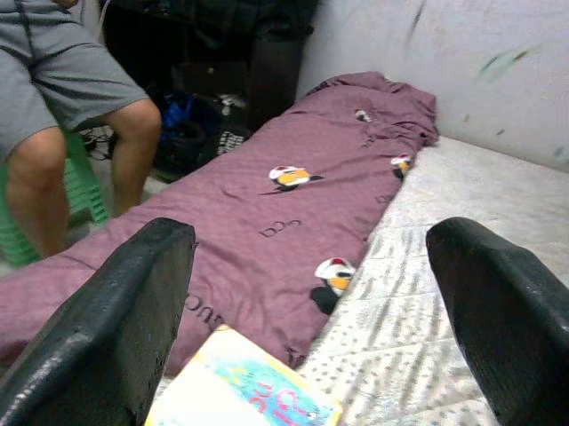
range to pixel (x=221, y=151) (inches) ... 51.2
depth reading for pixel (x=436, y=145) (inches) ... 48.2
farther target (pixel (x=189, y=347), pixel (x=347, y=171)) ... pixel (x=347, y=171)
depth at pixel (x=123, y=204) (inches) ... 43.6
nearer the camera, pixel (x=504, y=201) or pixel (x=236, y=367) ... pixel (x=236, y=367)
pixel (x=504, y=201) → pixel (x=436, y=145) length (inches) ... 13.3
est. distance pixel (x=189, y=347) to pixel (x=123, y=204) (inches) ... 31.0
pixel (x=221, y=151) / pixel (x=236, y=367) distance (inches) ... 37.9
